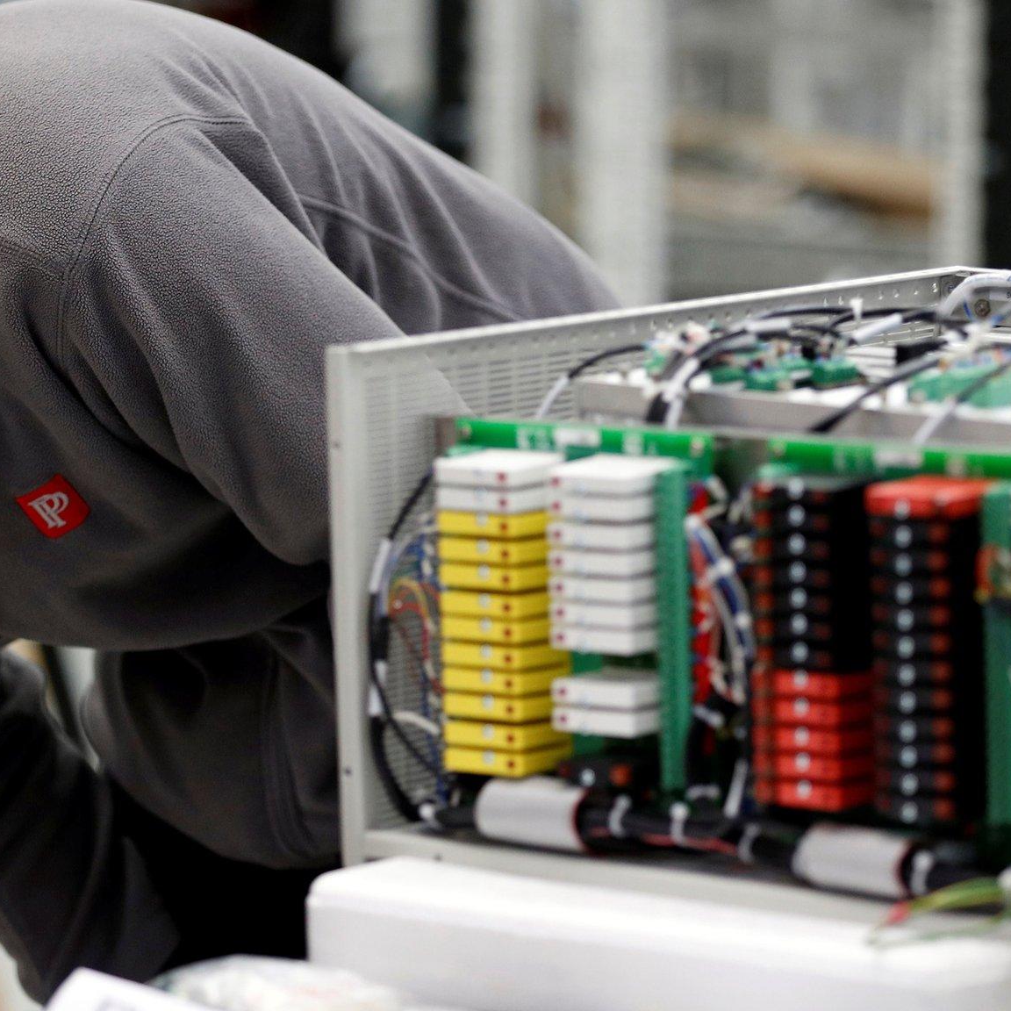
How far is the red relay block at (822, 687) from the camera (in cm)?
233.7
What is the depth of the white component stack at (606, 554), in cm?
237.7
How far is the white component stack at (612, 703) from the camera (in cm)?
238.6
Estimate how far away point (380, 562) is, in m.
2.437
